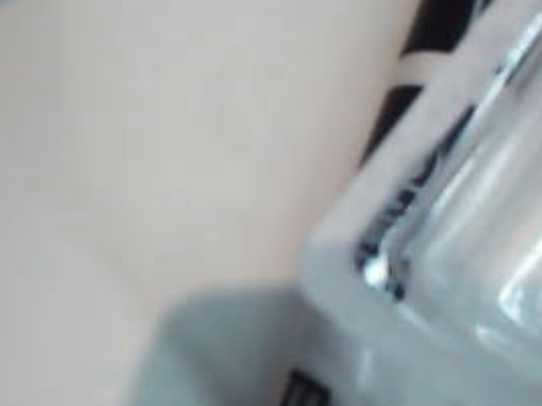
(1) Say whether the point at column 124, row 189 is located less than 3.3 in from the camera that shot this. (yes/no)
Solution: no
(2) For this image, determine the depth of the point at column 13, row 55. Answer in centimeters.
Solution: About 13.8 cm from the camera.
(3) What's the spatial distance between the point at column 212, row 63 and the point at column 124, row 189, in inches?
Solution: roughly 0.9 in
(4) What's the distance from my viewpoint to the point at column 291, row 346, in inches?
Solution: Depth: 4.2 in.
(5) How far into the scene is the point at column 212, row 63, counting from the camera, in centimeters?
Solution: Somewhere near 13.3 cm.
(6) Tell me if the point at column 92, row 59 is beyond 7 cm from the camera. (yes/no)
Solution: yes
